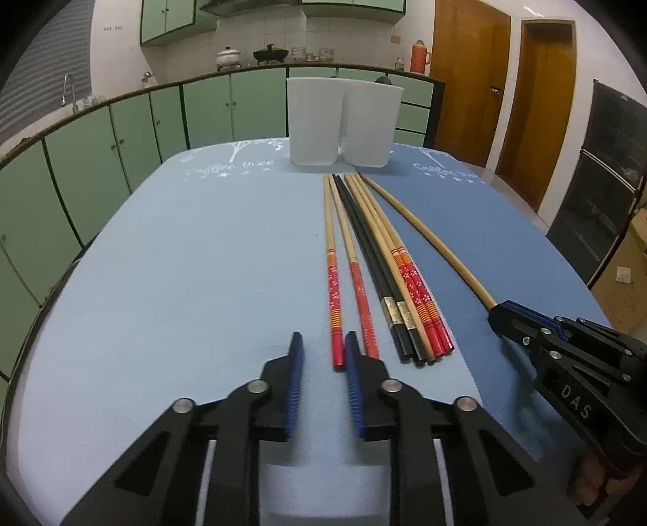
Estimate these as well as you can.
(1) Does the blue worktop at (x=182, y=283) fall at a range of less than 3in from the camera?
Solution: nope
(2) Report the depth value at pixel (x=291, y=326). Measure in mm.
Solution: about 136mm
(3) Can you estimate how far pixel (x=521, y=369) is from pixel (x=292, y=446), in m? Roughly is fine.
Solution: about 0.14m
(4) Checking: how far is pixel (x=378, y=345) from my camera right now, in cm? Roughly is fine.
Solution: about 13cm
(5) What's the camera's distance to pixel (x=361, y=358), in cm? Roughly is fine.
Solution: about 10cm
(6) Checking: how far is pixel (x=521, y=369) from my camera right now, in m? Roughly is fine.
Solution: about 0.11m
